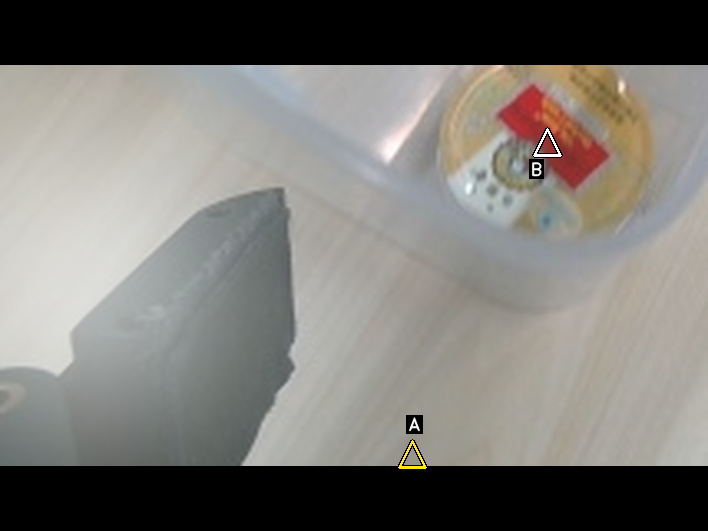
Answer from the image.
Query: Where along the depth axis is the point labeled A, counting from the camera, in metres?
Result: 0.236 m
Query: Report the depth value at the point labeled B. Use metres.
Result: 0.224 m
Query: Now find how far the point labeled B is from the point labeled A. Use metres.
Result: 0.109 m
